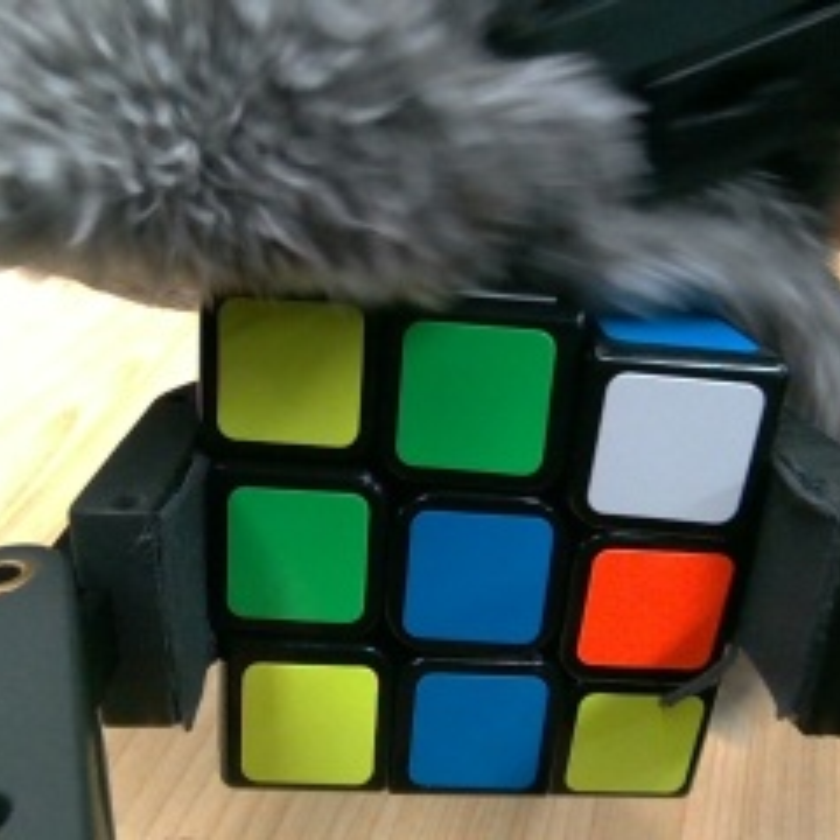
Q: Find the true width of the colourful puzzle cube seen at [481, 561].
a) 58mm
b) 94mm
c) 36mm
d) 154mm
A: a)
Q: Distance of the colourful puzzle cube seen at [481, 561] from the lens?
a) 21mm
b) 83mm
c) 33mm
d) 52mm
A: b)
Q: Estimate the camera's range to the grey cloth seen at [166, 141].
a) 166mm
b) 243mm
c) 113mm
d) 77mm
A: d)
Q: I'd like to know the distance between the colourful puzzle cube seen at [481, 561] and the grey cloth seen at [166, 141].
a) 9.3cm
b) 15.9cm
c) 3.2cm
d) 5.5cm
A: d)
